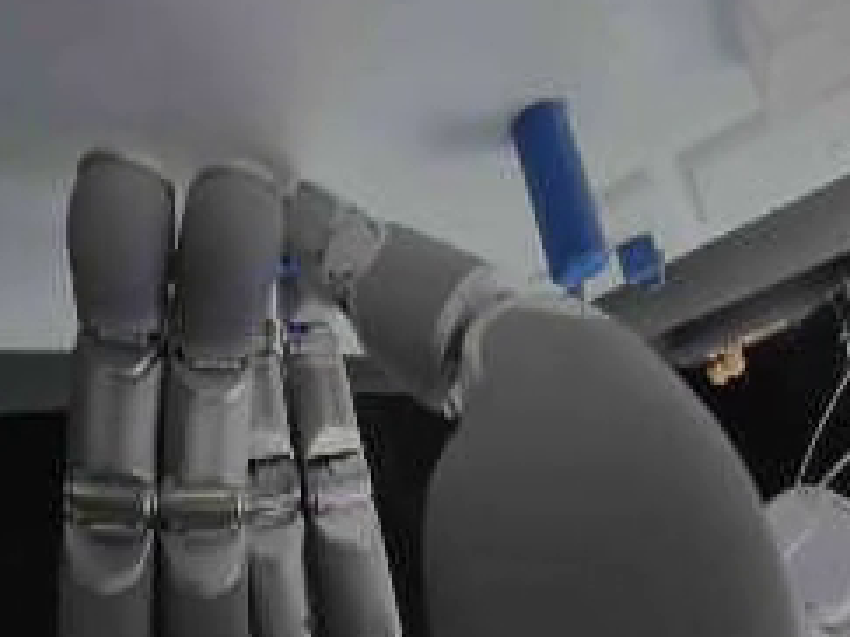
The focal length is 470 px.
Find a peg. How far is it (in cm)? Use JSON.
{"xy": [564, 190], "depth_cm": 10.6}
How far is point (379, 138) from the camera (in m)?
0.128
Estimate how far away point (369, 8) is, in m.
0.088
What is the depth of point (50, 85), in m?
0.076
